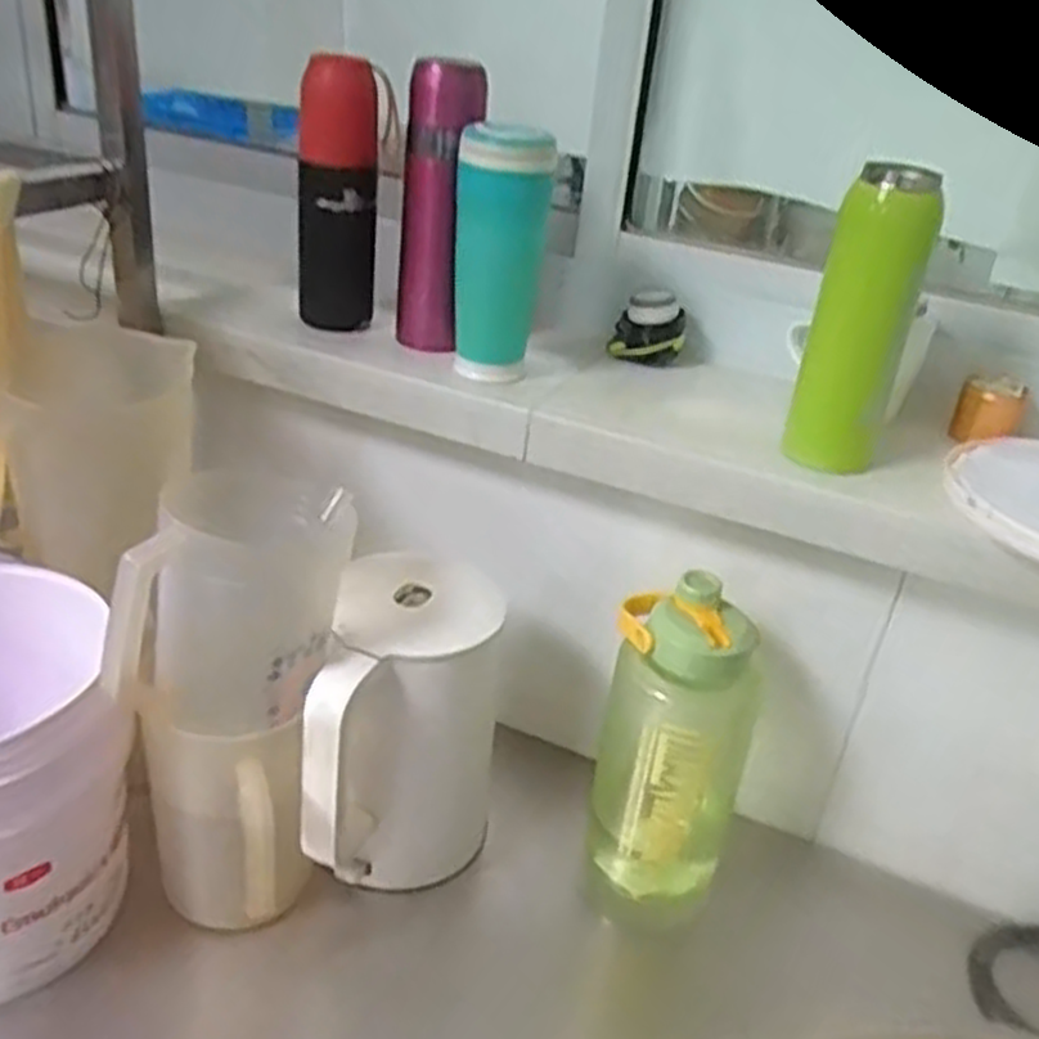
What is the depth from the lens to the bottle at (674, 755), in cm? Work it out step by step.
Edge pixels: (704, 570), (653, 902)
Actual span across the line of sight ≈ 26.2 cm
Span in the image = √((704 − 653)² + (902 − 570)²) = 336 px
Focal length ≈ 990 px
Distance from the camera = focal length × actual span ÷ span in the image = 990 × 26.2 ÷ 336 = 77.2 cm
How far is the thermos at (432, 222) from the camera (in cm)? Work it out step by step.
Edge pixels: (451, 59), (425, 351)
Actual span across the line of sight ≈ 24.5 cm
Span in the image = √((451 − 425)² + (351 − 59)²) = 293 px
Distance from the camera = focal length × actual span ÷ span in the image = 990 × 24.5 ÷ 293 = 82.8 cm
